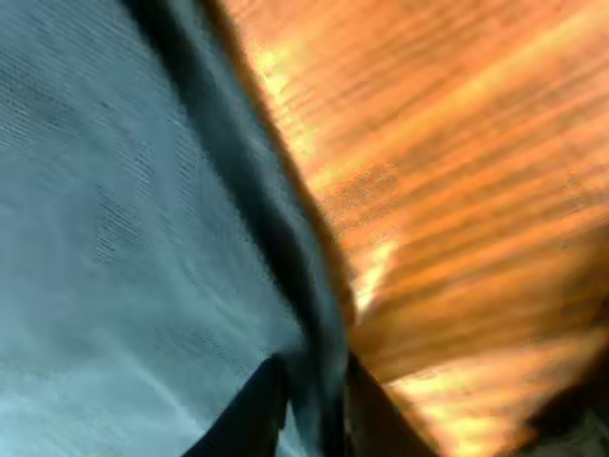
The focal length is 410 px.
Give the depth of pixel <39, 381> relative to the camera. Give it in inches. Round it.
Maybe 5 in.
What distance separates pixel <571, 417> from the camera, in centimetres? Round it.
I'd estimate 8 cm.
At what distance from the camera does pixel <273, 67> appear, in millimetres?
Roughly 62 mm.
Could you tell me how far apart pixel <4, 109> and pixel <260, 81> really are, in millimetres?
54 mm
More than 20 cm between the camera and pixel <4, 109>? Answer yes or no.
No.
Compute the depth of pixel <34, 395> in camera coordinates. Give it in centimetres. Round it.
Pixel <34, 395> sits about 13 cm away.
